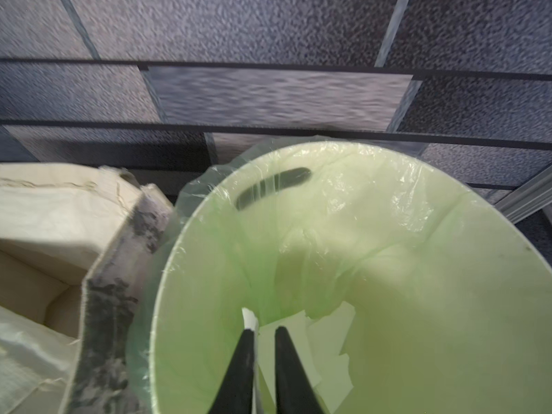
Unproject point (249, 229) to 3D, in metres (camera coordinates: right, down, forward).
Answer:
(-0.026, 0.020, 0.224)

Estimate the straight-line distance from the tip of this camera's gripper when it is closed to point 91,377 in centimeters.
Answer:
10.3

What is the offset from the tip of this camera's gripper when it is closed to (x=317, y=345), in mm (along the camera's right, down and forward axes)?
(65, 134, 240)

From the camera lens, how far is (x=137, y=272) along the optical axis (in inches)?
6.79

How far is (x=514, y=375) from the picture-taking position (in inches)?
6.46

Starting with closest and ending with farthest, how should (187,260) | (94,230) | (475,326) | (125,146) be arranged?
(187,260) < (475,326) < (94,230) < (125,146)

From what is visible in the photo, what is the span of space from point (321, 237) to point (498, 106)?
0.965 ft

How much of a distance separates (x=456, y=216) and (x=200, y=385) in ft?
0.77

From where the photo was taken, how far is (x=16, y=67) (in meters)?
0.29

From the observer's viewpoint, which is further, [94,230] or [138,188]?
[94,230]

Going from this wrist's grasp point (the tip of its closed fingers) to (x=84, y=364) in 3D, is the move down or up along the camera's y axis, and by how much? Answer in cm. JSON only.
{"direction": "down", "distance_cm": 2.7}

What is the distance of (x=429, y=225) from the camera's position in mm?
226

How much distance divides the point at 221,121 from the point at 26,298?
37.6cm

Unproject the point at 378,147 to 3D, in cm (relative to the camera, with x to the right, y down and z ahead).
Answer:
(9.3, -5.0, 21.9)

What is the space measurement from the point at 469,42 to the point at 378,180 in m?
0.19

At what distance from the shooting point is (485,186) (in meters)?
0.46

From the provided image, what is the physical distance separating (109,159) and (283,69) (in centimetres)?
36.8

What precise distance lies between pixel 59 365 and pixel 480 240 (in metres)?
0.32

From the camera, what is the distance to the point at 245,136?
38.3cm

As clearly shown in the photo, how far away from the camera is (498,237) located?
0.613ft

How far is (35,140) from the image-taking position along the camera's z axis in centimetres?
39.3

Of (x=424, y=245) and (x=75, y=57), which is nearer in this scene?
(x=424, y=245)

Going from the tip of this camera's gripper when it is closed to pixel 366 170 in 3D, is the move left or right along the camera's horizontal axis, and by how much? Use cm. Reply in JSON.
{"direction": "right", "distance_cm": 9.3}

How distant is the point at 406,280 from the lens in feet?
0.86

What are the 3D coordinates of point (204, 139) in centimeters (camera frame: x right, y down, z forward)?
(-12.3, -10.7, 39.0)

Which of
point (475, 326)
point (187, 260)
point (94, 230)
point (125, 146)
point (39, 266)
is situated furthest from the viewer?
point (125, 146)

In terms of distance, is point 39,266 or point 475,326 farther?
point 39,266
